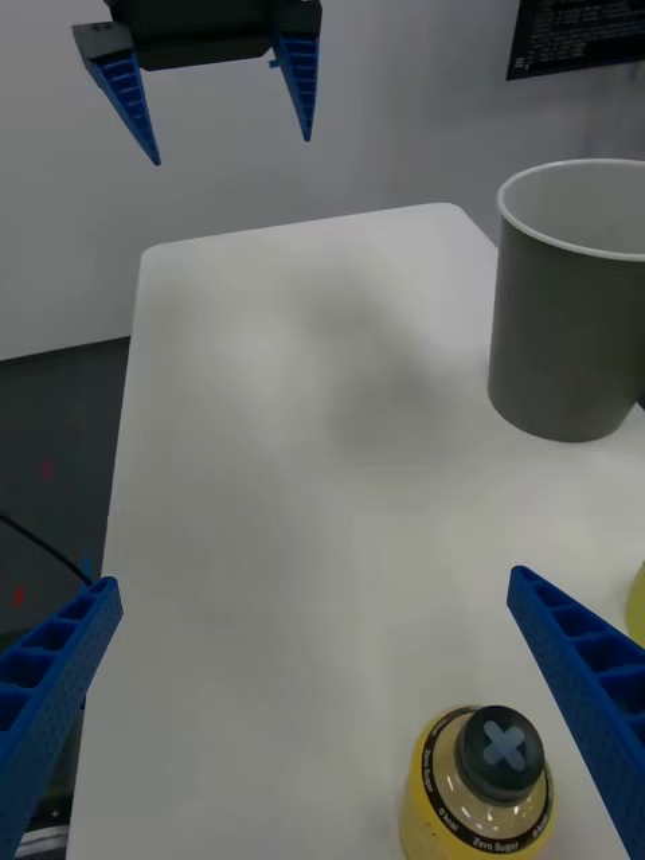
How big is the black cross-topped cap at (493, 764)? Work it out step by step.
True size ~ 3.3 cm
Opposite edges: (474, 793), (524, 718)
Size in the image = sqrt((524 - 474)**2 + (793 - 718)**2) = 90 px
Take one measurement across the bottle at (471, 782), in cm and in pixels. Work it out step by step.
True size ~ 6.0 cm
Opposite edges: (407, 782), (551, 782)
Size in the image = 551 - 407 = 144 px
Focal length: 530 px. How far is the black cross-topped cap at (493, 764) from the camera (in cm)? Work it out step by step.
Distance from the camera = focal length * true size / size in the image = 530 * 3.3 / 90 = 19.4 cm
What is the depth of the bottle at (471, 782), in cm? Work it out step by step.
Distance from the camera = focal length * true size / size in the image = 530 * 6.0 / 144 = 22.1 cm
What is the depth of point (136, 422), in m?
0.630
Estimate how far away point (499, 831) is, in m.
0.206
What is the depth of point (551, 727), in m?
0.382
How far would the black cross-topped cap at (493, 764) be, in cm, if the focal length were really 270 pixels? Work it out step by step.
Distance from the camera = focal length * true size / size in the image = 270 * 3.3 / 90 = 9.9 cm
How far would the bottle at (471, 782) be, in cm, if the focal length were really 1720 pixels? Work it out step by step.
Distance from the camera = focal length * true size / size in the image = 1720 * 6.0 / 144 = 71.7 cm
